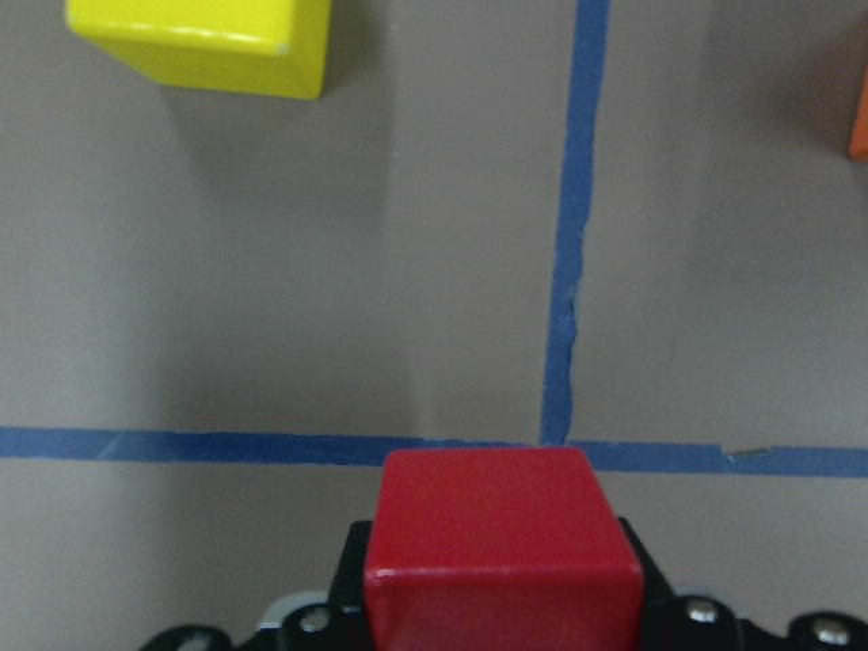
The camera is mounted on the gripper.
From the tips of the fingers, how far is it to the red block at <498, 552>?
1.9 inches

